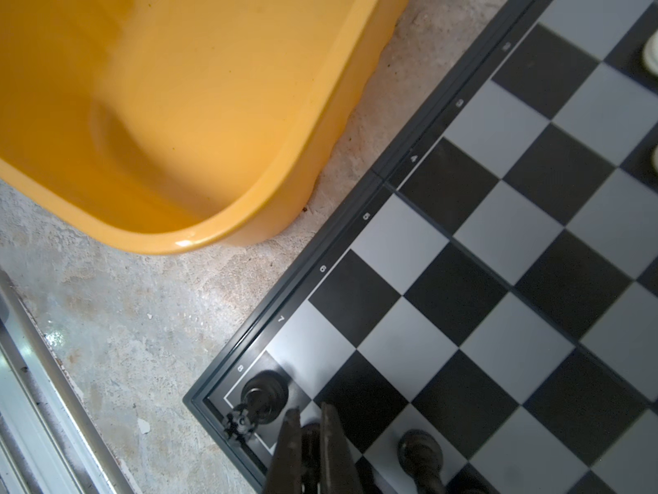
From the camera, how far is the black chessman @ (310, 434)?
Somewhere near 8.8 cm.

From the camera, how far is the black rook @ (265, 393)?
Somewhere near 10.4 cm.

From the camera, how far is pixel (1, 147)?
Somewhere near 10.0 cm.

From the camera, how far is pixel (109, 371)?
Somewhere near 14.5 cm.

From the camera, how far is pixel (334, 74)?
Somewhere near 7.8 cm.

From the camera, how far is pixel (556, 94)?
Somewhere near 11.7 cm.

